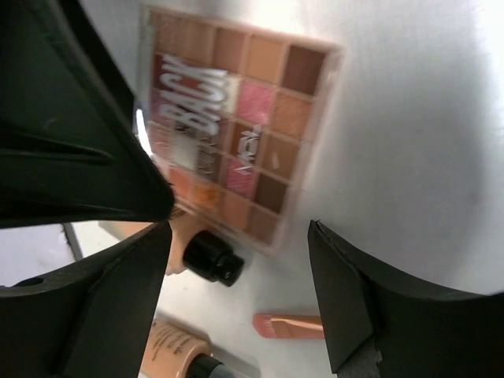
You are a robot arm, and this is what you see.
(1) Someone mistakenly called the bigger of these two the smaller one. Which did they call smaller, the palette or the black cap near (209, 256)?
Solution: The palette.
(2) If you read the image row by row starting at the bottom edge, which of the palette or the black cap near (209, 256) comes up first?
Solution: The black cap.
(3) A horizontal line sweeps up the photo from the bottom edge. Which of the black cap near (209, 256) or the beige bottle near (176, 353) does it touch first?
Solution: The beige bottle.
(4) If a report wrongly lists one of the black cap near (209, 256) or the palette as the larger, which one does it list?
Solution: The black cap.
(5) Turn the image a quarter turn counterclockwise. Which of the beige bottle near (176, 353) or the palette would then be further left?
Solution: The palette.
